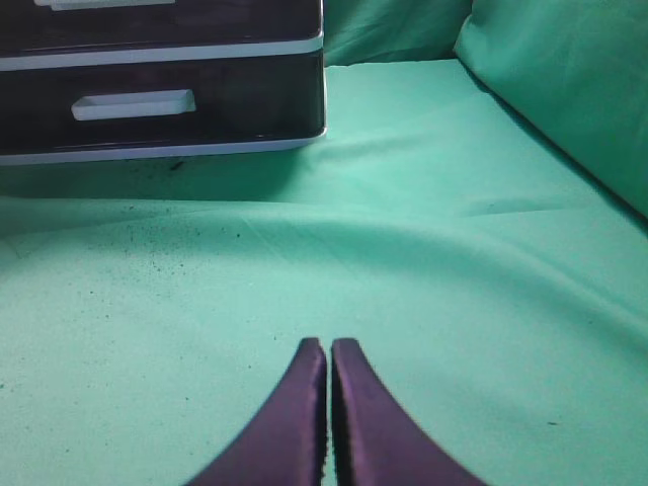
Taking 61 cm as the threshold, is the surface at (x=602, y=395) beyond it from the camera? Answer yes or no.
No
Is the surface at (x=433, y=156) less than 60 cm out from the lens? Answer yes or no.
Yes
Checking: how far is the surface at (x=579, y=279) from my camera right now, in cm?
I'd say 32.1 cm.
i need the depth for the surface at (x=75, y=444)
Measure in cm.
Around 25.7 cm.
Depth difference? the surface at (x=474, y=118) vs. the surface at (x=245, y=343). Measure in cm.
Estimated 18.9 cm.
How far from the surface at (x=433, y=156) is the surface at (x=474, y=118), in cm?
The distance is about 8.0 cm.
